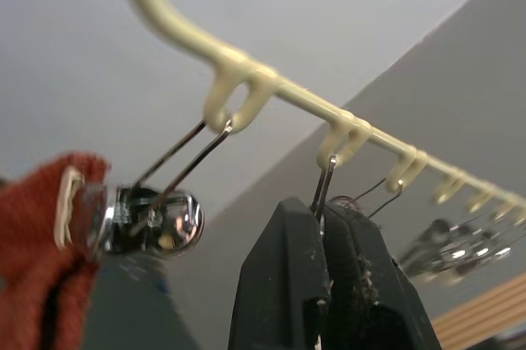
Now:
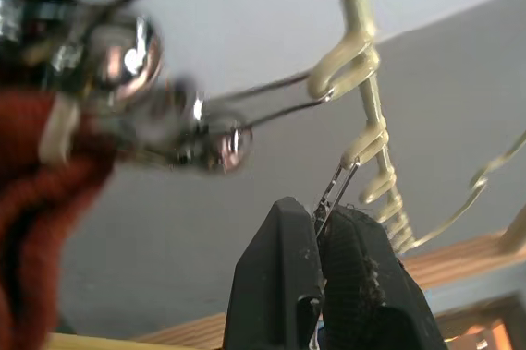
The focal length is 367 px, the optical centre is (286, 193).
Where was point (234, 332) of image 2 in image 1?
on the gripper
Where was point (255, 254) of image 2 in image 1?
on the gripper
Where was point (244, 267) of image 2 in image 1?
on the gripper
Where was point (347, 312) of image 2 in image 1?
on the gripper
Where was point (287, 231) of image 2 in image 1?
on the gripper
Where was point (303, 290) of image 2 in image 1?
on the gripper
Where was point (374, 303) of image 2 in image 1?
on the gripper
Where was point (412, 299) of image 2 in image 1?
on the gripper
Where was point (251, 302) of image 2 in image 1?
on the gripper
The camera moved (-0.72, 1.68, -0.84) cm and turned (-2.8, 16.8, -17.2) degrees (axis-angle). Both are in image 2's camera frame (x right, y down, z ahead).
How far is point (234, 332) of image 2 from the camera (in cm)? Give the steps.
Match in image 1: it moves with the camera, so can't triangulate
Estimated depth ~ 6.2 cm
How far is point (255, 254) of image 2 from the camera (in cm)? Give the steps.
Match in image 1: it moves with the camera, so can't triangulate
Estimated depth ~ 7.5 cm
